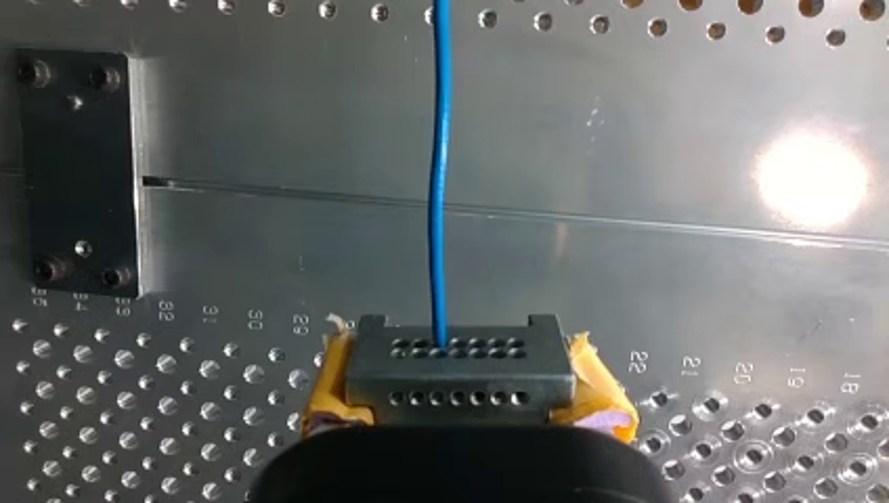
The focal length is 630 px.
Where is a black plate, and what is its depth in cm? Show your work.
Pixel: (76, 172)
Endpoints: (71, 52), (86, 292)
Apparent span = sqrt((86 - 71)^2 + (292 - 52)^2) = 240 px
Physical span: about 9.8 cm
Distance from the camera = focal length * physical span / apparent span = 630 * 9.8 / 240 = 25.7 cm
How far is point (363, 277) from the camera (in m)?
0.260
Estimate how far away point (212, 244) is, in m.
0.265
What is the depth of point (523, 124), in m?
0.238
